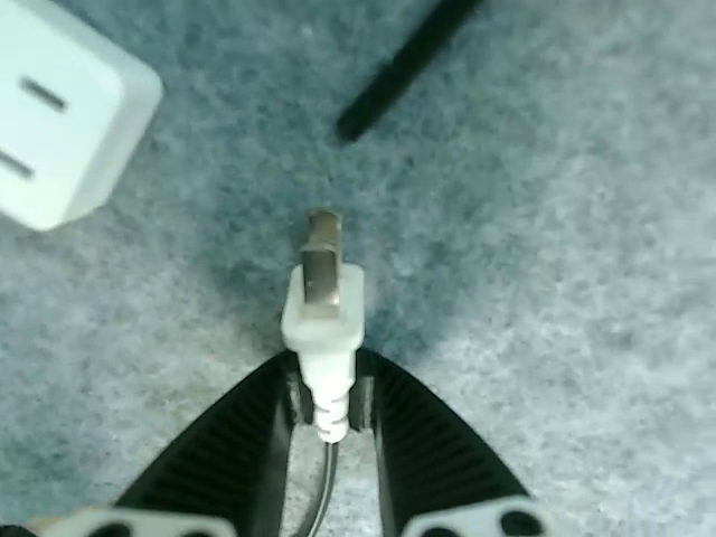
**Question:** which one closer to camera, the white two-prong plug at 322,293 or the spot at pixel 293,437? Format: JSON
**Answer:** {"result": "white two-prong plug at 322,293"}

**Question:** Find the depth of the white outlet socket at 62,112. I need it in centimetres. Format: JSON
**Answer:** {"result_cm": 6.5}

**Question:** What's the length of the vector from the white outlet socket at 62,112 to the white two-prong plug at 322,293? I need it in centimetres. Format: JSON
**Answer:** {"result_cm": 4.2}

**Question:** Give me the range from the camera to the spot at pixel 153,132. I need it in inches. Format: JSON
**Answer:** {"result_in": 3.0}

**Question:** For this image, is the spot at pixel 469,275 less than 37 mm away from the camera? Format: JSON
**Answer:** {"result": false}

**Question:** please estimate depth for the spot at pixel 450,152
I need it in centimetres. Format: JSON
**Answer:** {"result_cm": 7.3}

